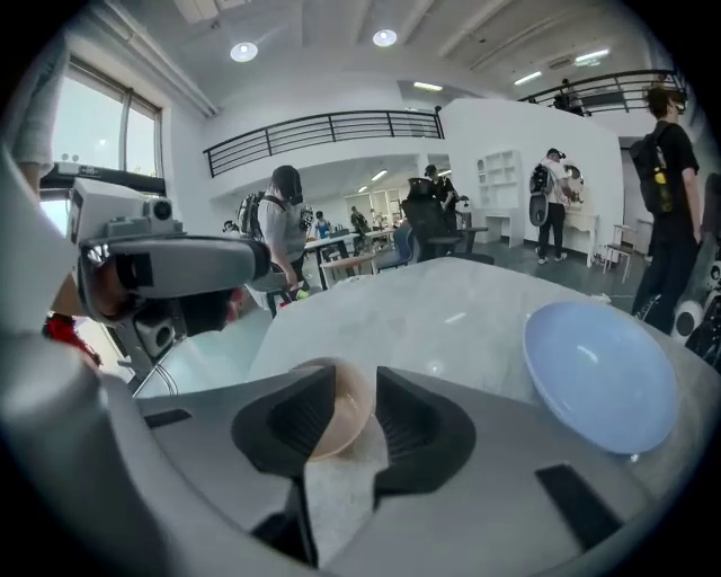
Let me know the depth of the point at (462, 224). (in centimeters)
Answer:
358.6 centimeters
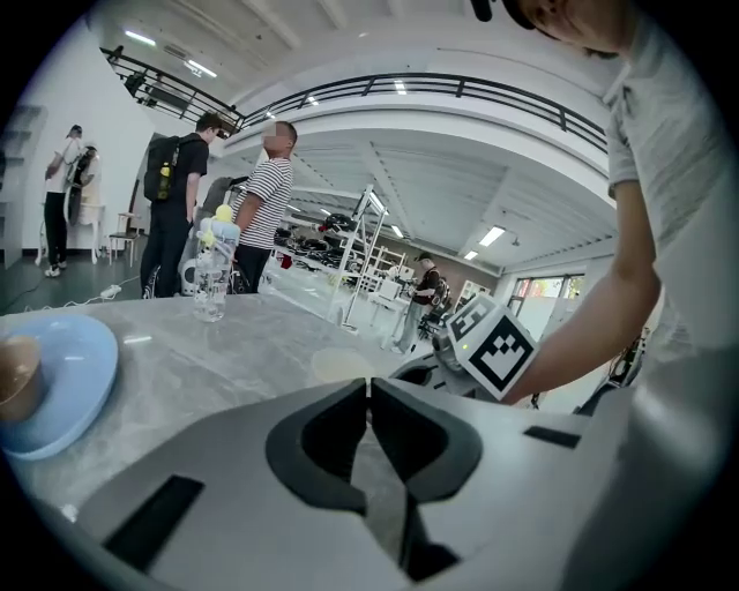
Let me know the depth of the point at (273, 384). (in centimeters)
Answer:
24.0 centimeters
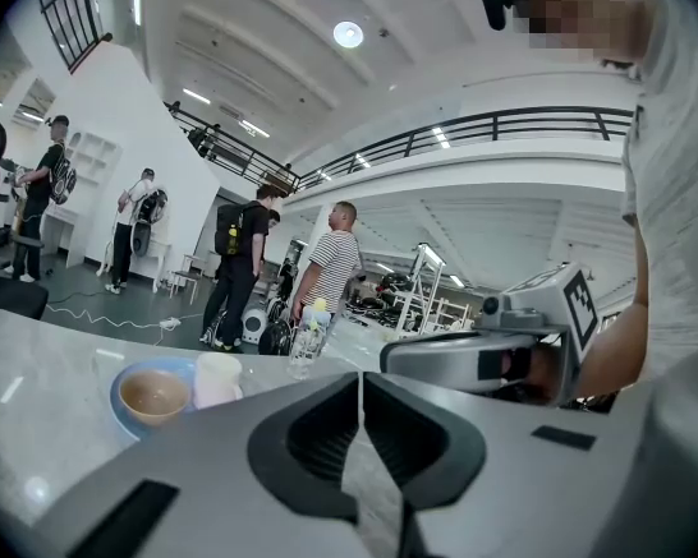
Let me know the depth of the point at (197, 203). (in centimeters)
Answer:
278.4 centimeters
